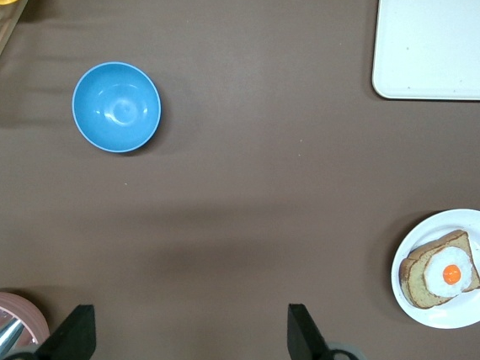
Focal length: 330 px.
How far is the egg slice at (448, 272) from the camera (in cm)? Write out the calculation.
True size ~ 8.3 cm
Edges: (448, 246), (448, 296)
Apparent size = 296 - 246 = 50 px
Distance from the camera = focal length * true size / apparent size = 330 * 8.3 / 50 = 54.8 cm
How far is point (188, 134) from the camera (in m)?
0.548
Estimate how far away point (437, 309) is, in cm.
58.2
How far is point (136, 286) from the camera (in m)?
0.586
